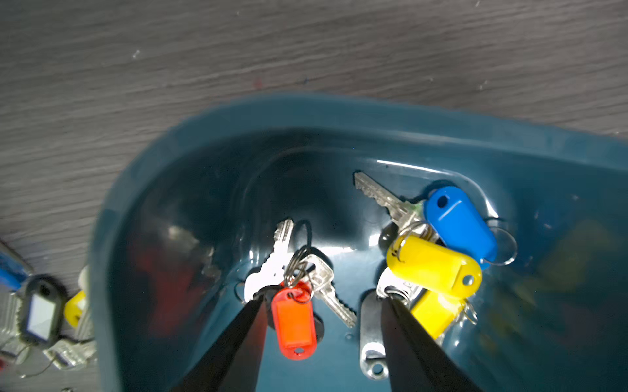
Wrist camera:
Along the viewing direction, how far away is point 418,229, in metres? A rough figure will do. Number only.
0.11
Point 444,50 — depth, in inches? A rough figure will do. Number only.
4
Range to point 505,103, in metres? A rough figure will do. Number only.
0.10
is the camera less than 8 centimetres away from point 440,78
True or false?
false
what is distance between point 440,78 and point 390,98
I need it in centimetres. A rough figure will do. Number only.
2
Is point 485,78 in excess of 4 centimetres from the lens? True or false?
true
